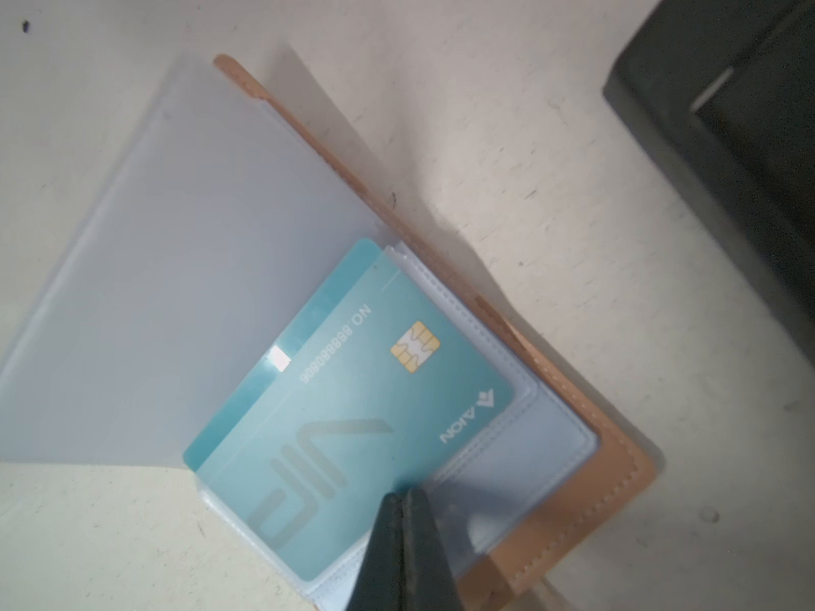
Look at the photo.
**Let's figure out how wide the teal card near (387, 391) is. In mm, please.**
47 millimeters

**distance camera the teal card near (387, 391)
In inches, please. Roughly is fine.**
4 inches

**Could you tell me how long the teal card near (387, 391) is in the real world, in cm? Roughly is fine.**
9 centimeters

